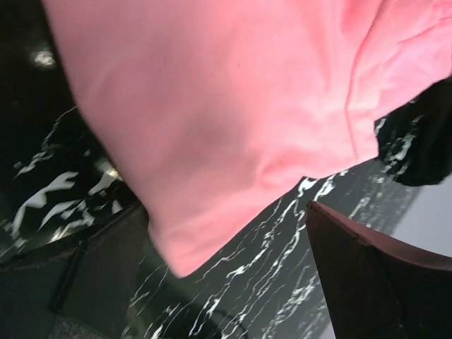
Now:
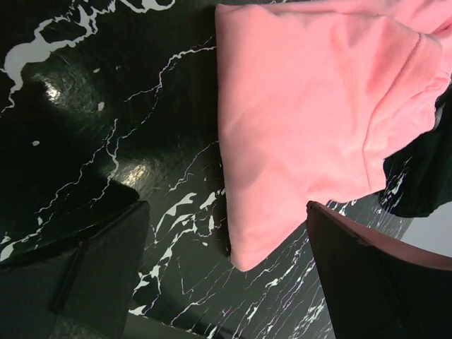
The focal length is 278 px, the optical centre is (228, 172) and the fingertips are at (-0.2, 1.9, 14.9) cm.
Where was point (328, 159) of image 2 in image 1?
[291, 126]
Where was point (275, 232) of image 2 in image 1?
[220, 225]
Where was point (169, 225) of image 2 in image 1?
[39, 219]
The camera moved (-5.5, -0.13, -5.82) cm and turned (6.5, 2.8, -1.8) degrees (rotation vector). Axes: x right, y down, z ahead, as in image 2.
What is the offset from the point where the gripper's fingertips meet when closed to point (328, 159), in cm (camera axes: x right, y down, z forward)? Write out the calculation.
Same point in image 1: (291, 126)
Lens distortion: small
Without the rotation = (291, 126) rotated by (-6.5, -2.8, 1.8) degrees = (277, 160)
Parallax in x = 277 - 328 = -51 px
Pixels from centre = 277 - 228 = 49 px
Depth = (focal length * move right - pixels from centre * move ahead) / parallax = (278 * (-5.5) - 49 * (-5.82)) / (-51) = (-1529 - (-285.18)) / (-51) = -1243.82 / (-51) = 24.4 cm
Right of the camera = (x - centre x) * depth / focal length = (328 - 228) * 24.4 / 278 = 8.8 cm
Down from the camera = (y - centre y) * depth / focal length = (159 - 172) * 24.4 / 278 = -1.1 cm
From the fingertips = (right, down, depth) - fingertips = (8.8, -1.1, 24.4) - (-0.2, 1.9, 14.9) = (9.0, -3.0, 9.5) cm
Between the fingers? no
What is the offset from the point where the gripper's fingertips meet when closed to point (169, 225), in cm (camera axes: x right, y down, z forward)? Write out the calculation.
Same point in image 1: (39, 219)
Lens distortion: small
Without the rotation = (39, 219) rotated by (-6.5, -2.8, 1.8) degrees = (11, 248)
Parallax in x = 11 - 169 = -158 px
Pixels from centre = 11 - 228 = -217 px
Depth = (focal length * move right - pixels from centre * move ahead) / parallax = (278 * (-5.5) - (-217) * (-5.82)) / (-158) = (-1529 - 1262.94) / (-158) = -2791.94 / (-158) = 17.7 cm
Right of the camera = (x - centre x) * depth / focal length = (169 - 228) * 17.7 / 278 = -3.8 cm
Down from the camera = (y - centre y) * depth / focal length = (225 - 172) * 17.7 / 278 = 3.4 cm
From the fingertips = (right, down, depth) - fingertips = (-3.8, 3.4, 17.7) - (-0.2, 1.9, 14.9) = (-3.6, 1.5, 2.8) cm
Between the fingers? no
